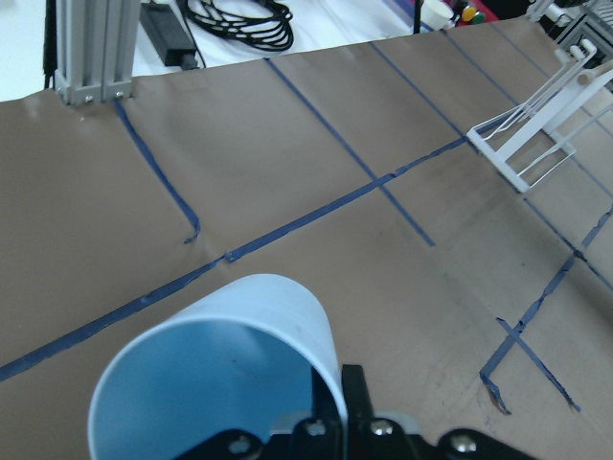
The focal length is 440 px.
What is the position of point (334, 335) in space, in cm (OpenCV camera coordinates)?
(2.4, 9.7, 41.4)

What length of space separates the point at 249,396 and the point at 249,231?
0.867 ft

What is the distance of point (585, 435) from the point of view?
466 millimetres

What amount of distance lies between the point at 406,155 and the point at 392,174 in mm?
56

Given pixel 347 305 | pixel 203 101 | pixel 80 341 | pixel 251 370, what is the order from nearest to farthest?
pixel 251 370
pixel 80 341
pixel 347 305
pixel 203 101

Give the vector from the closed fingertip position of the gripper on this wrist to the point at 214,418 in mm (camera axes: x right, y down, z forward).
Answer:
(-50, 17, 17)

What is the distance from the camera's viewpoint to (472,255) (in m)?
0.560

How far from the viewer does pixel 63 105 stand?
43.0 centimetres

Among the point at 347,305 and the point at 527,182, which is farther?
the point at 527,182

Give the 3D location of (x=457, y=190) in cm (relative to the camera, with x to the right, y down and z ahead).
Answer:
(21.0, -5.9, 62.8)

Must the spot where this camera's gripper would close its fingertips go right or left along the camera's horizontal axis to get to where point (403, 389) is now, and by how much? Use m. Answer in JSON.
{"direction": "right", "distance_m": 0.075}

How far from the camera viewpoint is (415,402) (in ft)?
1.338

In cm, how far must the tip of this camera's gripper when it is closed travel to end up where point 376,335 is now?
28.2

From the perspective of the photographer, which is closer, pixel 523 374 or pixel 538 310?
pixel 523 374

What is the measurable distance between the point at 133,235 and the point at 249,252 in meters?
0.106

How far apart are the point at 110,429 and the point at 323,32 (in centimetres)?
88.5

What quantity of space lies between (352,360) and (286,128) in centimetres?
29.6

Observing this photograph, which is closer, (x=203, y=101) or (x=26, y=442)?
(x=26, y=442)

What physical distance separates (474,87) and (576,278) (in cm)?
40.6

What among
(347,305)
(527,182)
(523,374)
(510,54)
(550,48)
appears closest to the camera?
(347,305)

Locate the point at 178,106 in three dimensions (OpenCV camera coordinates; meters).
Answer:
(-0.147, -0.141, 0.501)

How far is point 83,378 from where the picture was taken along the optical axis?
1.027 ft

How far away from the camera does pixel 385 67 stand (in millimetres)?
747

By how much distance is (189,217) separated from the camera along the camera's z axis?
0.425 meters

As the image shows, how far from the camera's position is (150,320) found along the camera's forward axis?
0.354 metres

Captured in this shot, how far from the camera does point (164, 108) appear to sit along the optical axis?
49.0 cm

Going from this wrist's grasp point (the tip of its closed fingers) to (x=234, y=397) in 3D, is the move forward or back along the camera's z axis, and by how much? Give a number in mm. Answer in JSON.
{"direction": "forward", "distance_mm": 28}
